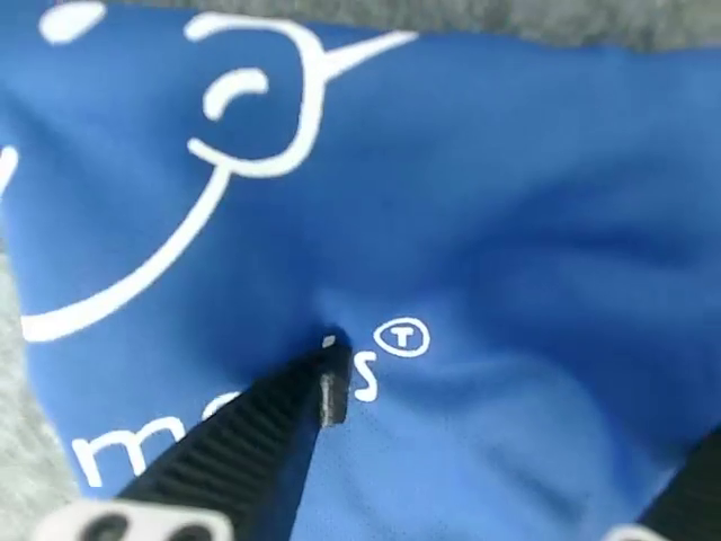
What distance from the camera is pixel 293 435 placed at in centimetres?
9.8

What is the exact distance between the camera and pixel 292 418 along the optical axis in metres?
0.102

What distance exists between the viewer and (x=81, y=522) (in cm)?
6.9

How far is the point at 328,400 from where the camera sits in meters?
0.121

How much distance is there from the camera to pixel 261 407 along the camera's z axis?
0.338ft

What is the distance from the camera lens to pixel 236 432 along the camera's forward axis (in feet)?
0.315

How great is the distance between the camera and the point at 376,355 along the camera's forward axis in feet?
0.419

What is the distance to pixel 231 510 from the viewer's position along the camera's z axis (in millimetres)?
80

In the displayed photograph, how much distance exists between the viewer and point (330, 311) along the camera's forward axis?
125mm
